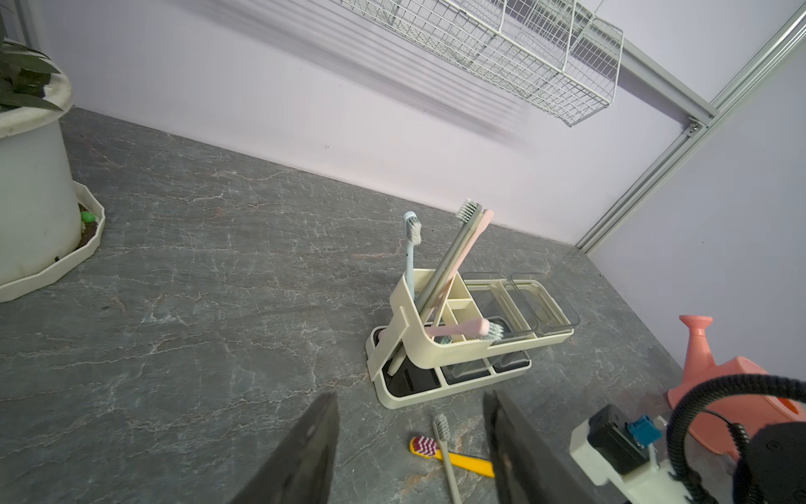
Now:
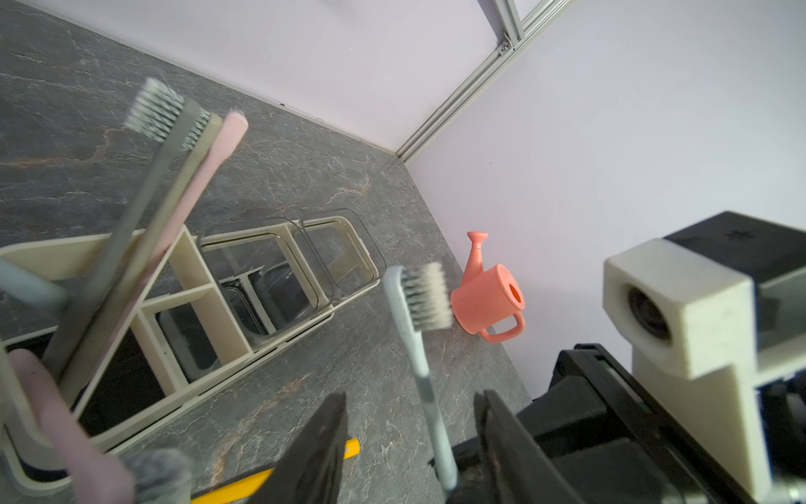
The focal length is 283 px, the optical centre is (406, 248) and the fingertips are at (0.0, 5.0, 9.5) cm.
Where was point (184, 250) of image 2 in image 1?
[457, 281]
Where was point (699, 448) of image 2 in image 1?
out of view
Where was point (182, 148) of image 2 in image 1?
[468, 227]
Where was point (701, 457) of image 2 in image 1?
out of view
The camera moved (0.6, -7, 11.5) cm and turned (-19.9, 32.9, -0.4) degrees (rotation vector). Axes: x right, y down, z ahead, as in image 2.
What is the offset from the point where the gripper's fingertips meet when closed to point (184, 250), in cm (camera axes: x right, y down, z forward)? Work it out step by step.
Same point in image 1: (457, 281)
Lens distortion: small
Without the rotation = (457, 281) rotated by (19.9, -32.9, 0.4) degrees = (285, 177)
Parallax in x = 285 - 184 = 101 px
Pixels from centre = 285 - 406 = -121 px
Depth = (focal length * move right - pixels from centre * move ahead) / parallax = (283 * 0.6 - (-121) * 11.5) / 101 = (169.8 - (-1391.5)) / 101 = 1561.3 / 101 = 15.5 cm
Right of the camera = (x - centre x) * depth / focal length = (184 - 406) * 15.5 / 283 = -12.2 cm
Down from the camera = (y - centre y) * depth / focal length = (250 - 248) * 15.5 / 283 = 0.1 cm
From the fingertips = (right, down, depth) - fingertips = (-12.2, 0.1, 15.5) - (0.0, 5.0, 9.5) = (-12.2, -4.9, 6.0) cm
Would closing now pinch that exact spot? no
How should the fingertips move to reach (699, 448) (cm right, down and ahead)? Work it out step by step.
Same point in image 1: out of view, so can't triangulate
Estimated depth: about 9.9 cm
Right of the camera: about 10.2 cm
Down from the camera: about 6.6 cm
From the fingertips = (right, down, depth) - fingertips = (10.2, 6.6, 9.9) - (0.0, 5.0, 9.5) = (10.2, 1.6, 0.4) cm
Would closing now pinch that exact spot? no
